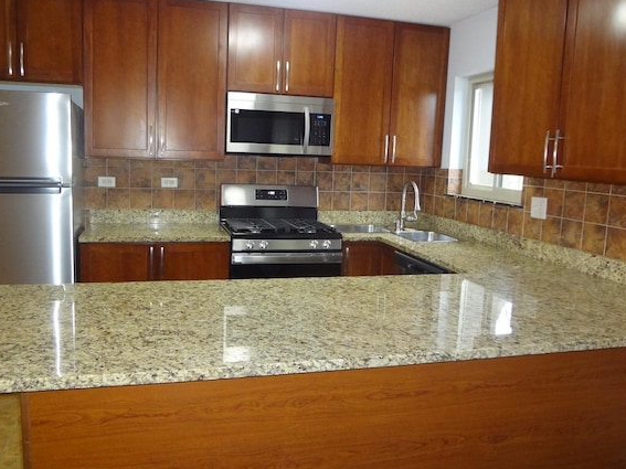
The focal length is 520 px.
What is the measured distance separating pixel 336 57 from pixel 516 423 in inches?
101

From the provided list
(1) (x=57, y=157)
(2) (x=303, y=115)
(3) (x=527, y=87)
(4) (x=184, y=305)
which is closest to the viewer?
(4) (x=184, y=305)

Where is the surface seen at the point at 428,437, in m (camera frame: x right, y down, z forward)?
(0.31, 0.54, 1.41)

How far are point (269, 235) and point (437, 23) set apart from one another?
183 centimetres

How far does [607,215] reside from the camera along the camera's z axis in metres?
2.30

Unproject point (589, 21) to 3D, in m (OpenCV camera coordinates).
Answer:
(1.03, -0.80, 1.95)

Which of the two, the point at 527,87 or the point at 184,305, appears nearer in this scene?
the point at 184,305

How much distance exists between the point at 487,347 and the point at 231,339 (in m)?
0.66

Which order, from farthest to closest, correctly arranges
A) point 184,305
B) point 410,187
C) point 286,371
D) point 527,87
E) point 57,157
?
point 410,187, point 57,157, point 527,87, point 184,305, point 286,371

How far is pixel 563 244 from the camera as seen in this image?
8.38 feet

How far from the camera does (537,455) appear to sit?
4.94 ft

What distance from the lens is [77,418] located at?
115 centimetres

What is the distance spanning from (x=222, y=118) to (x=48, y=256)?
51.2 inches

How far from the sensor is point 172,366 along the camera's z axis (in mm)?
1141

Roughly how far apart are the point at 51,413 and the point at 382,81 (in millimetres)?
2938

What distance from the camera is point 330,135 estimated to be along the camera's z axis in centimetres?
344

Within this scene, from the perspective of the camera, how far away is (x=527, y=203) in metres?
2.82

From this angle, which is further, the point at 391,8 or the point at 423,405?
the point at 391,8

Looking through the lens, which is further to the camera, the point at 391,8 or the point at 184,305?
the point at 391,8

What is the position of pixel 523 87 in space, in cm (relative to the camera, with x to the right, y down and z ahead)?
(93, -65, 229)

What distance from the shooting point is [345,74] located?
3.41 m

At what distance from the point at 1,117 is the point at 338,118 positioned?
76.9 inches

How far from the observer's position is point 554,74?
211cm
